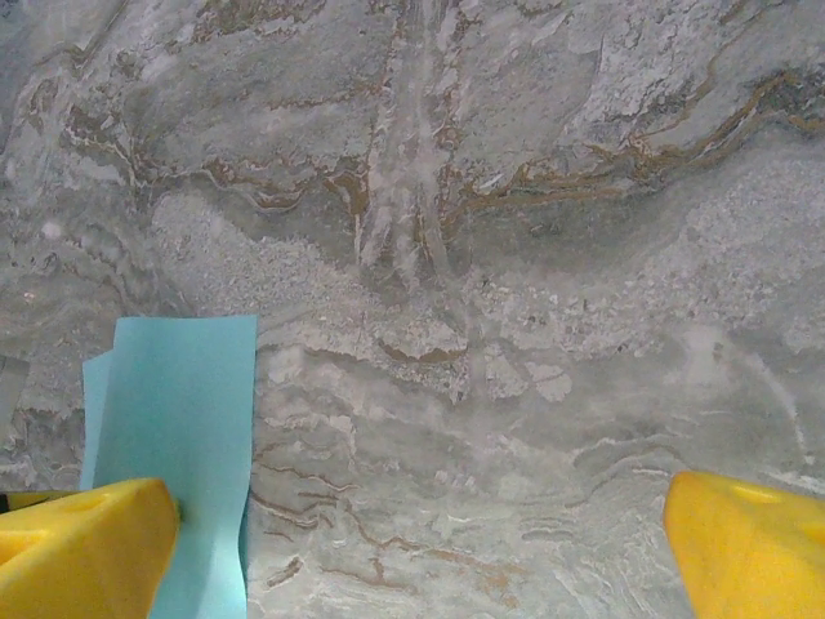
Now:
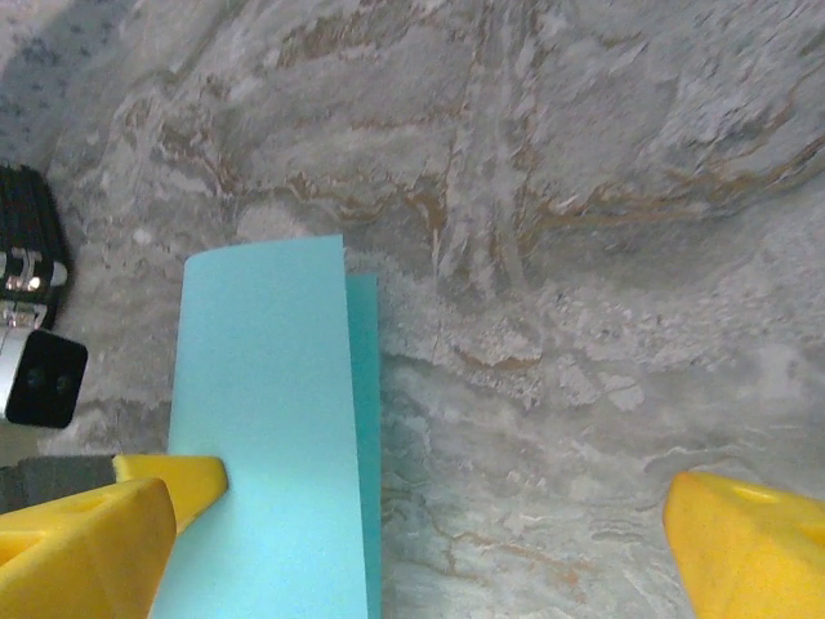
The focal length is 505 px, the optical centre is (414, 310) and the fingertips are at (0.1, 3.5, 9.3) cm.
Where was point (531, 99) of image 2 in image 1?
[454, 74]
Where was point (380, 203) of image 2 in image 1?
[300, 187]
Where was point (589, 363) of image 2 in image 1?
[516, 352]
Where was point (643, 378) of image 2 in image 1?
[571, 366]
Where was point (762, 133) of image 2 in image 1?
[684, 105]
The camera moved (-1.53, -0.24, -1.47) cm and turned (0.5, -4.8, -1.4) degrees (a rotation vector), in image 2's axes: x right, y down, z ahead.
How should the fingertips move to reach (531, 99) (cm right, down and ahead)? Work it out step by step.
In image 1: (454, 74)
Lens distortion: small
With the camera's turn undone = (454, 74) rotated by (-0.5, 4.8, 1.4) degrees = (502, 78)
Disparity in x = 502 - 531 = -29 px
Pixels from centre = 502 - 414 = 88 px
Depth = (focal length × move right - pixels from centre × move ahead) / disparity = (505 × (-1.53) - 88 × (-1.47)) / (-29) = (-772.65 - (-129.36)) / (-29) = -643.29 / (-29) = 22.2 cm
Right of the camera = (x - centre x) × depth / focal length = (531 - 414) × 22.2 / 505 = 5.1 cm
Down from the camera = (y - centre y) × depth / focal length = (99 - 310) × 22.2 / 505 = -9.3 cm
Offset = (right, down, depth) - fingertips = (5.1, -9.3, 22.2) - (0.1, 3.5, 9.3) = (5.0, -12.8, 12.9) cm
Is that point where the fingertips would close? no
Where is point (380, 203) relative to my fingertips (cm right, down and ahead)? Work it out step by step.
In image 1: (300, 187)
Lens distortion: small
With the camera's turn undone = (300, 187) rotated by (-0.5, 4.8, 1.4) degrees = (347, 191)
Disparity in x = 347 - 380 = -33 px
Pixels from centre = 347 - 414 = -67 px
Depth = (focal length × move right - pixels from centre × move ahead) / disparity = (505 × (-1.53) - (-67) × (-1.47)) / (-33) = (-772.65 - 98.49) / (-33) = -871.14 / (-33) = 26.4 cm
Right of the camera = (x - centre x) × depth / focal length = (380 - 414) × 26.4 / 505 = -1.8 cm
Down from the camera = (y - centre y) × depth / focal length = (203 - 310) × 26.4 / 505 = -5.6 cm
Offset = (right, down, depth) - fingertips = (-1.8, -5.6, 26.4) - (0.1, 3.5, 9.3) = (-1.9, -9.1, 17.1) cm
Is that point where the fingertips would close? no
